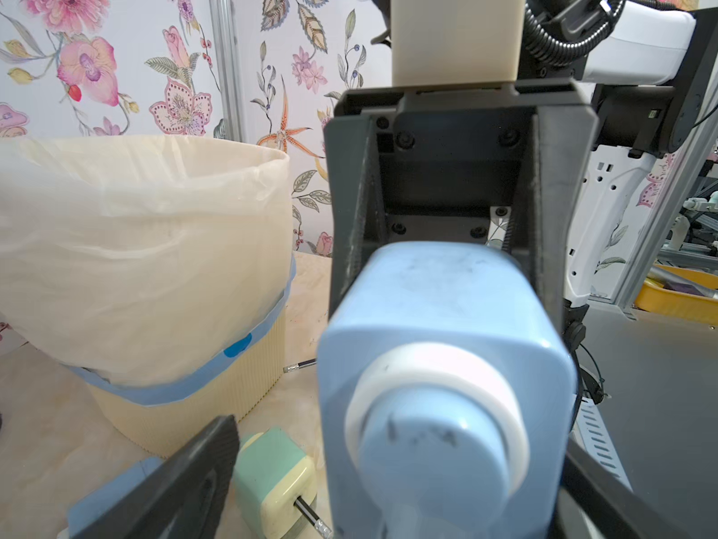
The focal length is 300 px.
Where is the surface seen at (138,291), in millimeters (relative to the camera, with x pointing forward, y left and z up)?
(255, 173, -16)

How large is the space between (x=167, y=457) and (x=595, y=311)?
826mm

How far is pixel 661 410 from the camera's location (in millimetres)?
438

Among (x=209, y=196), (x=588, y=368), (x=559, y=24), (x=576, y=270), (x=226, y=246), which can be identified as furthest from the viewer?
(x=588, y=368)

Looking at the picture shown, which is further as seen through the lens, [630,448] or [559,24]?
[630,448]

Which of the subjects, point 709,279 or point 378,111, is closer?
point 378,111

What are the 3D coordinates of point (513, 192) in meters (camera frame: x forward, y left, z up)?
(0.116, -0.062, 0.029)

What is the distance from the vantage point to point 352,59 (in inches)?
26.97

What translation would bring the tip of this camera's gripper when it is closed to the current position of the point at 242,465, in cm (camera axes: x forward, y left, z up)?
(19.1, 11.2, -11.7)

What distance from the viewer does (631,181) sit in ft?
1.08

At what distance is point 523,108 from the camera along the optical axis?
95 millimetres

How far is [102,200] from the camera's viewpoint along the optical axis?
0.694 feet

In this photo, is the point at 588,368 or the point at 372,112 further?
the point at 588,368

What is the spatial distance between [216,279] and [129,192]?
9.9 cm

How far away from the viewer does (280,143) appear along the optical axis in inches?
32.59

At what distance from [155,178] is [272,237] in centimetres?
22.1

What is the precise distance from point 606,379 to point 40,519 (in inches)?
29.58

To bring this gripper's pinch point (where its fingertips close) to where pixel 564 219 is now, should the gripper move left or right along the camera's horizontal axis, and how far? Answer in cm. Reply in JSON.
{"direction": "right", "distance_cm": 4.7}

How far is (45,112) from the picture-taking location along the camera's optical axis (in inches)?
19.14

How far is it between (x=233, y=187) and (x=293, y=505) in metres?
0.27

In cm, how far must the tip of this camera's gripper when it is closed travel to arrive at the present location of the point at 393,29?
13.8

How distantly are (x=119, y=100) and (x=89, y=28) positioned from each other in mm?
100

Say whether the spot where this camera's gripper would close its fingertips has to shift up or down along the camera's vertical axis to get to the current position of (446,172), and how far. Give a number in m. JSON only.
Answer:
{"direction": "up", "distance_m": 0.085}

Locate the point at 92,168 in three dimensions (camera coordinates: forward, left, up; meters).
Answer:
(0.374, 0.308, 0.111)

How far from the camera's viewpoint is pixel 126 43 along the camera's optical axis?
57.0 centimetres

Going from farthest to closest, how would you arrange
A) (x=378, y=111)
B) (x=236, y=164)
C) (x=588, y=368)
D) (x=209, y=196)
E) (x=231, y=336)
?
(x=588, y=368) → (x=236, y=164) → (x=231, y=336) → (x=209, y=196) → (x=378, y=111)

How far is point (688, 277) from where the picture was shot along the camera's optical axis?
2.326 ft
